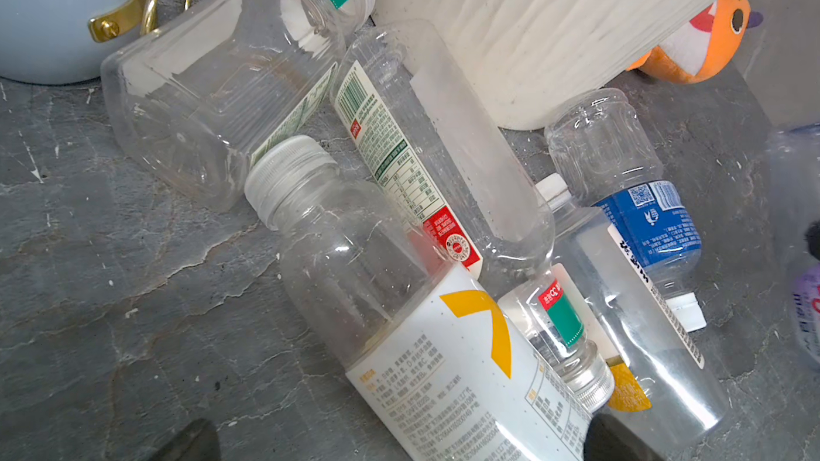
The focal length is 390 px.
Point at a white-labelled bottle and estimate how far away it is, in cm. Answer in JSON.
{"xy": [489, 422], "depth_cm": 13.8}
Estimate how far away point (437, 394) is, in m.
0.139
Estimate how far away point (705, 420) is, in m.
0.202
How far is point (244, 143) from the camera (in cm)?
15.6
